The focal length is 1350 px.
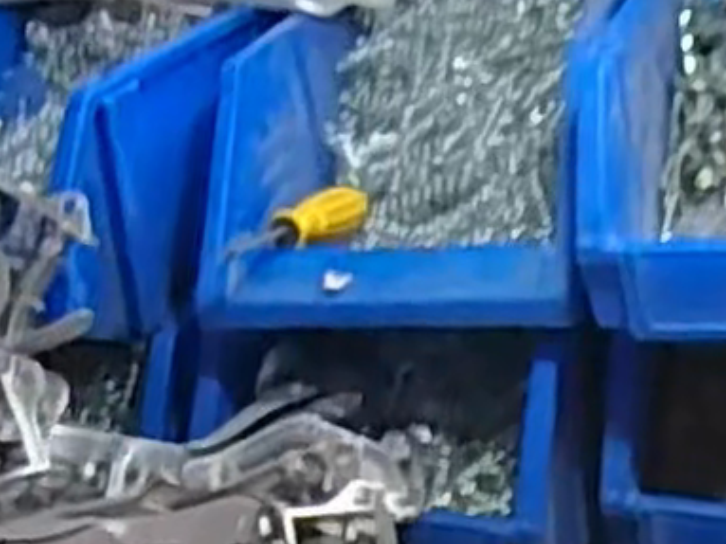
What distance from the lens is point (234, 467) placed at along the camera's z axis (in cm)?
60.2

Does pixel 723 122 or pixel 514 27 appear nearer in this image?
pixel 723 122

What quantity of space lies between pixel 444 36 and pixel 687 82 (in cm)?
15.5

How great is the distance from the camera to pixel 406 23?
2.753 feet

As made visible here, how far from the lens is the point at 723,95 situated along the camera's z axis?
0.740m

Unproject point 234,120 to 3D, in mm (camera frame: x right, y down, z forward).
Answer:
(-66, -79, 710)

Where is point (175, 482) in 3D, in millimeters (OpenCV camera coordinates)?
(-80, 91, 595)

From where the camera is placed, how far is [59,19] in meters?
0.875

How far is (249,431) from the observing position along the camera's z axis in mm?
621

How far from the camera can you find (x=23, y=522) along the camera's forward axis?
0.604m

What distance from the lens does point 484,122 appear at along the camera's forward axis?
2.531 feet

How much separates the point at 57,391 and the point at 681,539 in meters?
0.308

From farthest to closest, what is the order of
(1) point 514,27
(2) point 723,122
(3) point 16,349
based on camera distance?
(1) point 514,27 > (2) point 723,122 > (3) point 16,349

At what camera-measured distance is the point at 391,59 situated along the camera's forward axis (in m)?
0.827

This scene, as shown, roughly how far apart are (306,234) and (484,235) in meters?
0.106

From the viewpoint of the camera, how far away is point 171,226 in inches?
29.65

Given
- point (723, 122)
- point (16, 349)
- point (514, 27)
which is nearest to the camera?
point (16, 349)

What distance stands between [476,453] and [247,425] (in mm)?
138

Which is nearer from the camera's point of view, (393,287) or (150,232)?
(393,287)

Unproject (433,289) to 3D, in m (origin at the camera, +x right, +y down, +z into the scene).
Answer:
(0.034, 0.008, 0.651)

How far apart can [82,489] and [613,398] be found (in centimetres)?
25.4

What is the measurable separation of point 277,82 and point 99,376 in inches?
7.76
